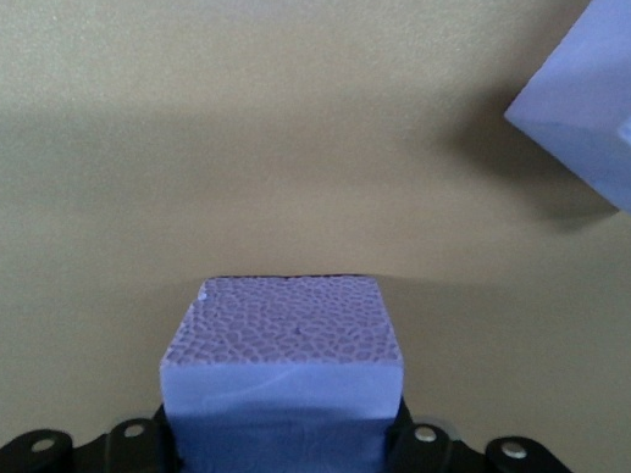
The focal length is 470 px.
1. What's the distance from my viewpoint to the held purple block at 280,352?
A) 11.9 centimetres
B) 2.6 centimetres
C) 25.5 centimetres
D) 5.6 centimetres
A) 11.9 centimetres
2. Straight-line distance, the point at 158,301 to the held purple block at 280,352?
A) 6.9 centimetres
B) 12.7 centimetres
A) 6.9 centimetres
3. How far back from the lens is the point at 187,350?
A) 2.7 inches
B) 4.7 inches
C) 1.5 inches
B) 4.7 inches
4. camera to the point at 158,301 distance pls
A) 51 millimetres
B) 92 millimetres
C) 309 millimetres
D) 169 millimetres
D) 169 millimetres
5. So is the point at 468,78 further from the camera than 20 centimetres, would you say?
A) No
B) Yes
A) No
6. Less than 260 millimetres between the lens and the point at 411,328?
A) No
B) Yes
B) Yes
